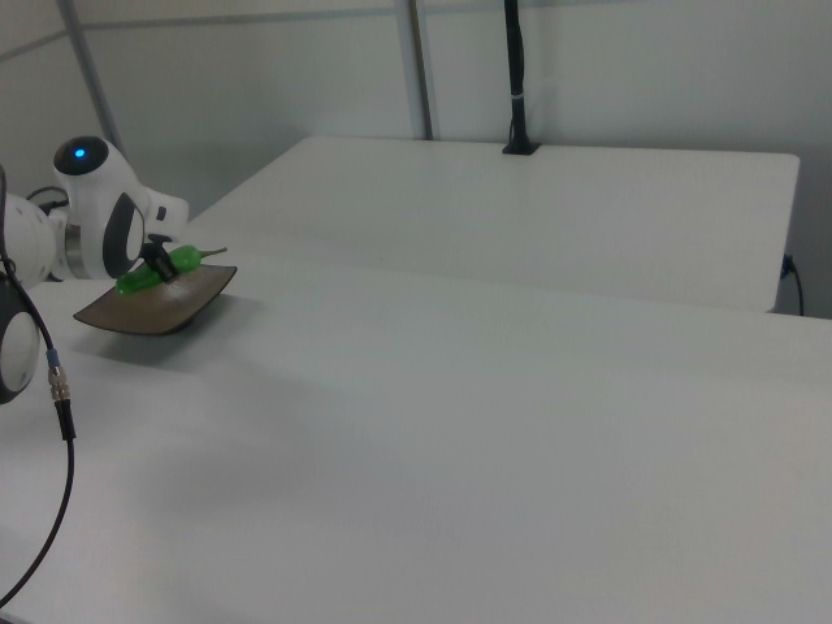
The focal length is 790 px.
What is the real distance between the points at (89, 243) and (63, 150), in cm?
12.8
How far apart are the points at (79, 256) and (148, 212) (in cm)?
15.4
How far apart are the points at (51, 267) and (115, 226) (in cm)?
20.5
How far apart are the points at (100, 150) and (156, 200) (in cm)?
14.2
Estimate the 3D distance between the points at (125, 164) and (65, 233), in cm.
12.4
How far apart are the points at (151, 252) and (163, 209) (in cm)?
9.5
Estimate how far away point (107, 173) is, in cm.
101.0
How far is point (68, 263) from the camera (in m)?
1.012
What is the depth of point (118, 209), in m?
1.029
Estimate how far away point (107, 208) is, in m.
1.016
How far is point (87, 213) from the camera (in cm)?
100.4
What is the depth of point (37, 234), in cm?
79.2
